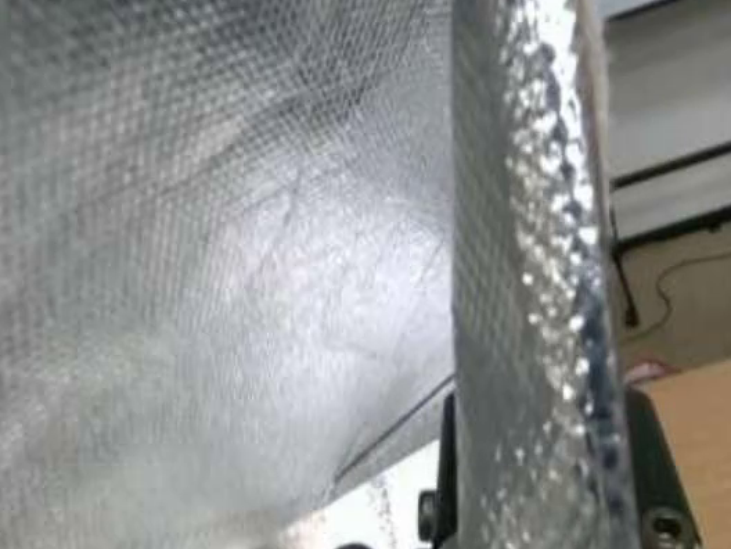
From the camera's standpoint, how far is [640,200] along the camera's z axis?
8.905 feet

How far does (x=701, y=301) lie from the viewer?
2.301 metres

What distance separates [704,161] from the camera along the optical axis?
2.597m

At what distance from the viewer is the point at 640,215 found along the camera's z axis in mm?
2738
